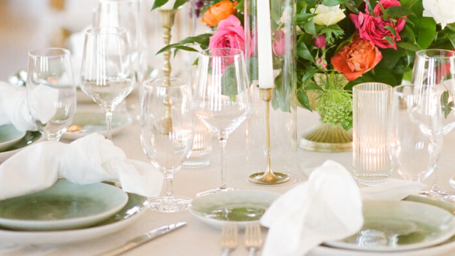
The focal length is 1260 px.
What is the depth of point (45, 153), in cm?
178.4
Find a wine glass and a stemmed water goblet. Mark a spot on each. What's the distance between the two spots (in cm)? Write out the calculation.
Wine glass: pixel (449, 96), depth ≈ 177.4 cm
Stemmed water goblet: pixel (221, 97), depth ≈ 178.7 cm
Difference across the image ≈ 32.2 cm
Depth difference = 178.7 - 177.4 = 1.3 cm
Straight-line distance = sqrt(difference across the image^2 + depth difference^2) = sqrt(32.2^2 + 1.3^2) = 32.2 cm
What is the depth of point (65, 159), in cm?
178.7
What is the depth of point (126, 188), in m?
1.74
